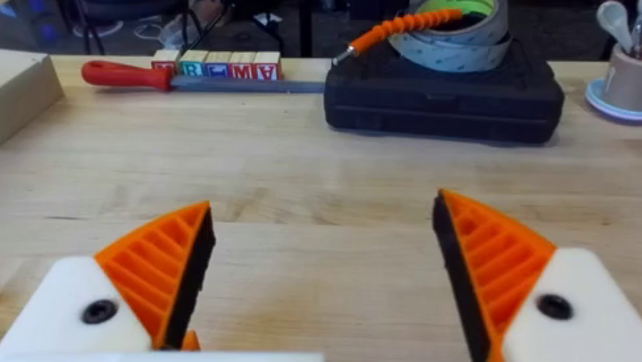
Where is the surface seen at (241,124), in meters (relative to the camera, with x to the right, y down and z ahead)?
(-0.087, -0.062, 0.524)

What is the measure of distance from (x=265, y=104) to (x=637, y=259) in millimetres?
388

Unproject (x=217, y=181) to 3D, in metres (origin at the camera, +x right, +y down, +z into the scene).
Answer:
(-0.097, 0.000, 0.450)

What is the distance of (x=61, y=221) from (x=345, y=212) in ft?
0.798

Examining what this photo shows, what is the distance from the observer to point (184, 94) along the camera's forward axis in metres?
0.577

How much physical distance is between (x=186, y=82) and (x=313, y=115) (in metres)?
0.166

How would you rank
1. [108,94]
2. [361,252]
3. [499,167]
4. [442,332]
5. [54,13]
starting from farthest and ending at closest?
[54,13], [108,94], [499,167], [361,252], [442,332]

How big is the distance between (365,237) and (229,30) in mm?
2601

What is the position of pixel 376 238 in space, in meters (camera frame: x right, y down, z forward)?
(0.045, 0.047, 0.393)

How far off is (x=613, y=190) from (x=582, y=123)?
110 mm

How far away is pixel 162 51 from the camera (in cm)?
60.6

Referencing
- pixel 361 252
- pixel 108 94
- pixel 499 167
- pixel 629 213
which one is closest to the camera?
pixel 361 252

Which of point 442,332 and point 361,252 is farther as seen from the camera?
point 361,252

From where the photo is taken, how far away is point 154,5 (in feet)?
6.928

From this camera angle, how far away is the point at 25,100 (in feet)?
1.704

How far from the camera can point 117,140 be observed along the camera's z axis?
50.3 cm

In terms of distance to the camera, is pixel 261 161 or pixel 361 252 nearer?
pixel 361 252

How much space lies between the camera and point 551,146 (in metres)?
0.489

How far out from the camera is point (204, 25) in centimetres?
259.5

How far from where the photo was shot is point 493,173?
45.6cm

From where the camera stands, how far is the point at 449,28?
1.710 feet

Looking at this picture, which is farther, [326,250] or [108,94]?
[108,94]

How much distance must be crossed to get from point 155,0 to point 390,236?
2057mm
